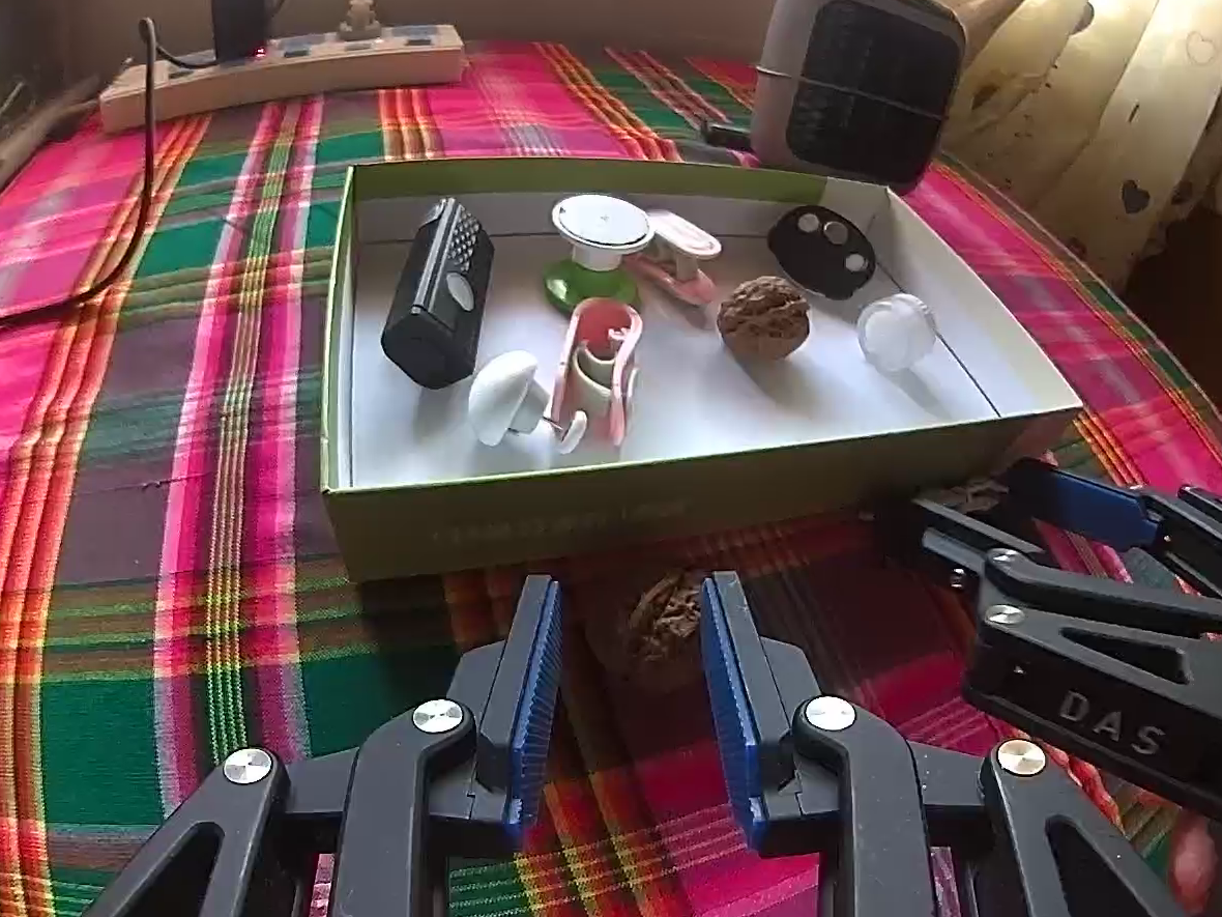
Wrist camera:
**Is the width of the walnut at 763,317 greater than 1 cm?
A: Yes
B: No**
A: Yes

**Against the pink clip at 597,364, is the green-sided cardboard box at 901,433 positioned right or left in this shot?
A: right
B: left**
A: right

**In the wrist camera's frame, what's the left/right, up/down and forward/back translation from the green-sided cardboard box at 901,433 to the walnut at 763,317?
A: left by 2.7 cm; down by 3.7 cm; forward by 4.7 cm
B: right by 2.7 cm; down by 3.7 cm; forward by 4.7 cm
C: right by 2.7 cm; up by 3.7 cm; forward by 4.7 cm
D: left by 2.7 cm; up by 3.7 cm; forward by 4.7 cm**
D: left by 2.7 cm; up by 3.7 cm; forward by 4.7 cm

